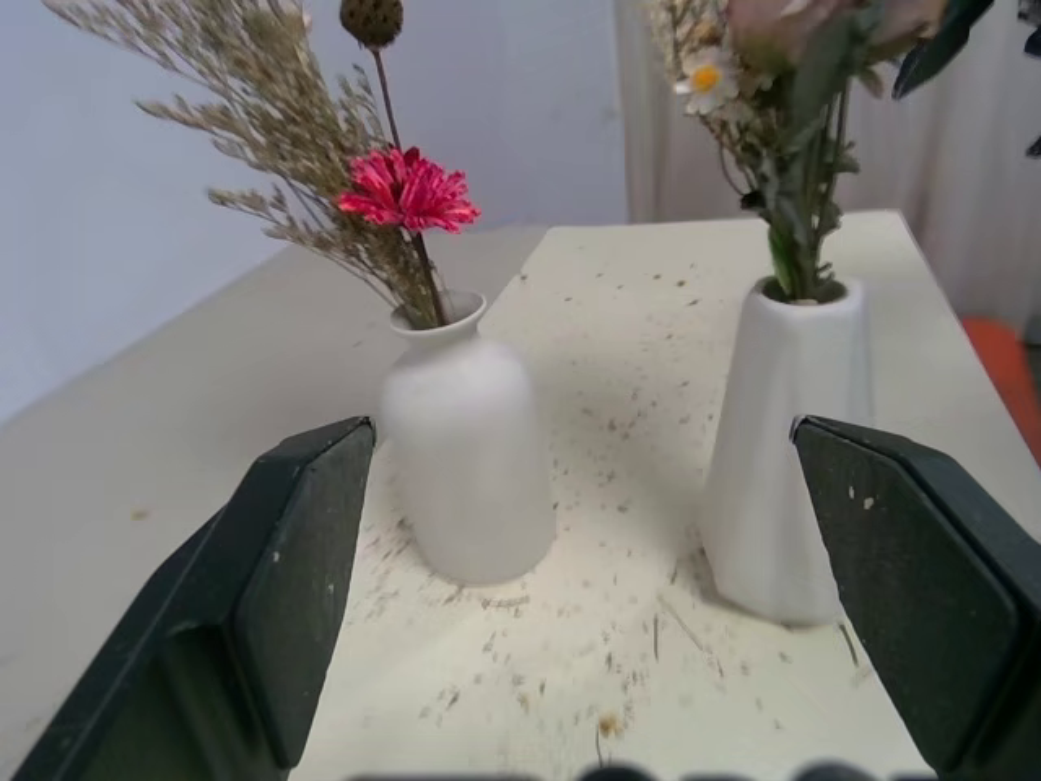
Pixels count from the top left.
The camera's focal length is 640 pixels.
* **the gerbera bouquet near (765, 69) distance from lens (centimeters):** 19.7
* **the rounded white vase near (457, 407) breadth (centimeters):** 7.1
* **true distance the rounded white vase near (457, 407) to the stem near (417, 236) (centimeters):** 7.5
